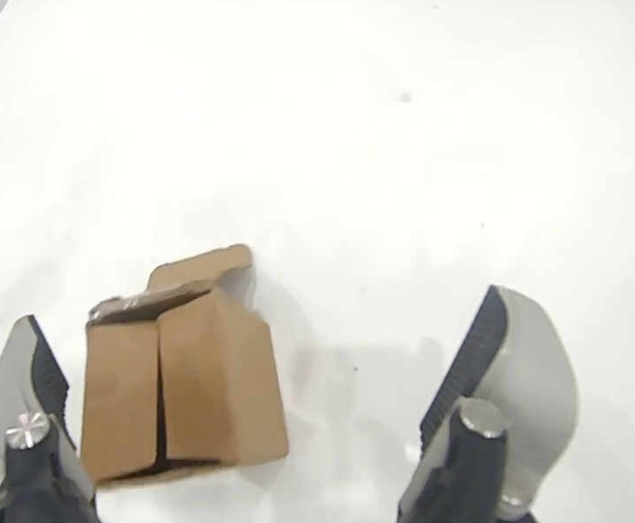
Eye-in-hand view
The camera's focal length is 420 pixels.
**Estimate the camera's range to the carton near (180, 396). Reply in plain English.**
The camera depth at the carton near (180, 396) is 17.4 cm.

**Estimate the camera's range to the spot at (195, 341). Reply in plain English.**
The camera depth at the spot at (195, 341) is 18.2 cm.

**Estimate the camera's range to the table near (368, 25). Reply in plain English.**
The camera depth at the table near (368, 25) is 33.7 cm.

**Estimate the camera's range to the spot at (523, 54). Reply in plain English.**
The camera depth at the spot at (523, 54) is 30.1 cm.

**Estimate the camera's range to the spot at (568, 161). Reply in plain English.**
The camera depth at the spot at (568, 161) is 26.8 cm.

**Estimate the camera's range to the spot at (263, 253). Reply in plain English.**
The camera depth at the spot at (263, 253) is 28.1 cm.

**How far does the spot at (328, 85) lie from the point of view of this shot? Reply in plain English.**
The spot at (328, 85) has a depth from the camera of 32.3 cm.

